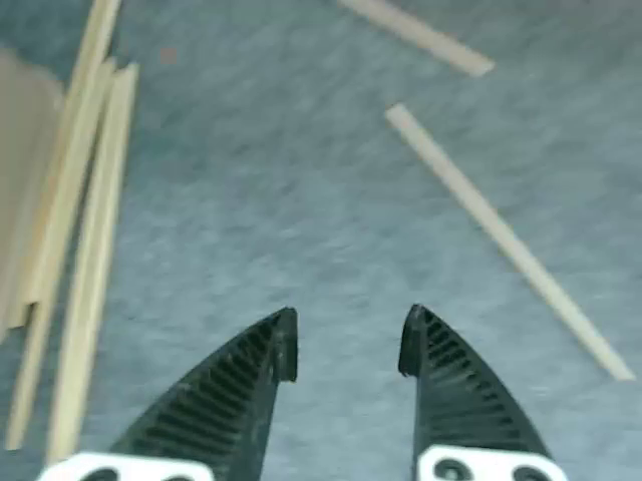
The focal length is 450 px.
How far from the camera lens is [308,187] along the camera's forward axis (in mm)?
247

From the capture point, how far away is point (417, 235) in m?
0.25

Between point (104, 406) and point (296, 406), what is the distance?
0.300 feet

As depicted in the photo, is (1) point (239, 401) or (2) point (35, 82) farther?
(2) point (35, 82)

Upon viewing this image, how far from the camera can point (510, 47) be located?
28.3cm

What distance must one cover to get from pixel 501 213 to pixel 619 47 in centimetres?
14.7

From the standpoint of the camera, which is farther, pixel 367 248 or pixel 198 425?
pixel 367 248

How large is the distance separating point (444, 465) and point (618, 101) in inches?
11.61

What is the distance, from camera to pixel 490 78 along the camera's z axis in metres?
0.28

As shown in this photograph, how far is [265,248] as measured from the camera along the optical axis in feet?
0.78

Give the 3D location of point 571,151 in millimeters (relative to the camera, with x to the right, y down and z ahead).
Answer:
(143, -54, 274)

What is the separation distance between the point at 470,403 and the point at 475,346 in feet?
0.56

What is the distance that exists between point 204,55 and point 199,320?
146 millimetres

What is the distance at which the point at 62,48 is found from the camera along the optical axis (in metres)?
0.25

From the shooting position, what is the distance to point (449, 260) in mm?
251

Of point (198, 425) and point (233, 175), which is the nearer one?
point (198, 425)

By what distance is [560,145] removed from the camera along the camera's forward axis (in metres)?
0.27

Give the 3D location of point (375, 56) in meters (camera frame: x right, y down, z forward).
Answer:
(0.025, -0.110, 0.269)

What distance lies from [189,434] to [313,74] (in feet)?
0.72

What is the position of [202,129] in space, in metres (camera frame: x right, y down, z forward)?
(-0.072, -0.061, 0.247)

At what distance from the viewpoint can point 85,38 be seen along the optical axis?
9.87 inches
